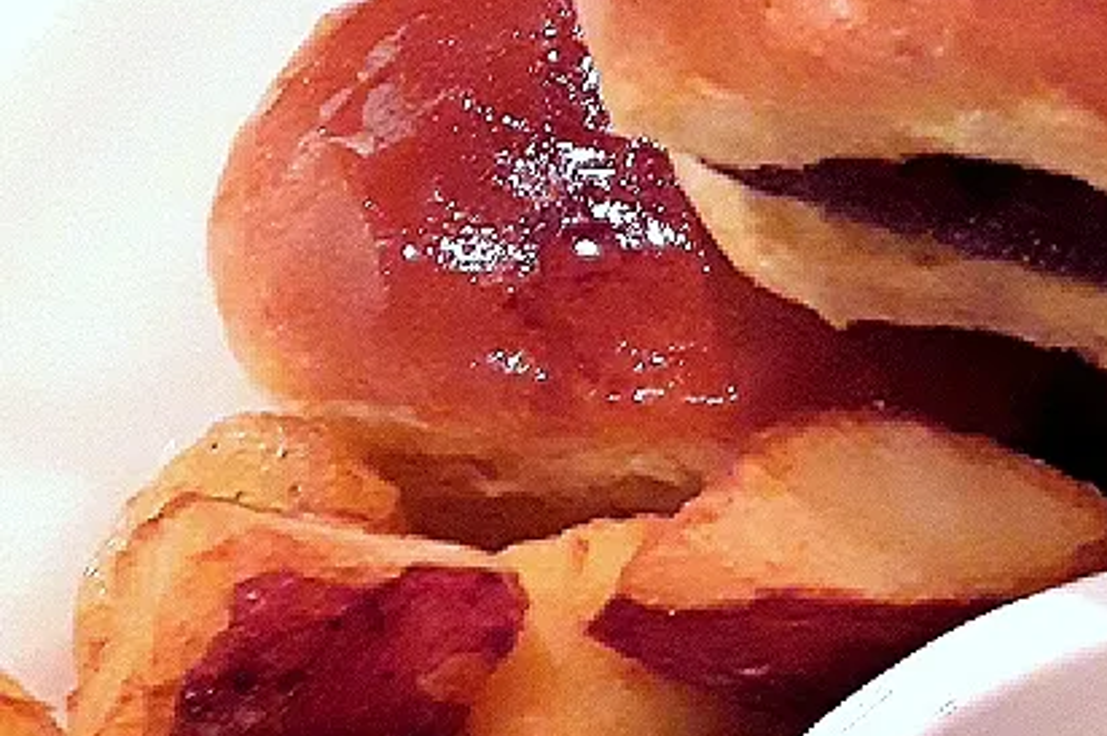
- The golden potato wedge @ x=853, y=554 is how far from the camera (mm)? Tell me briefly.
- Looks like 276 millimetres.
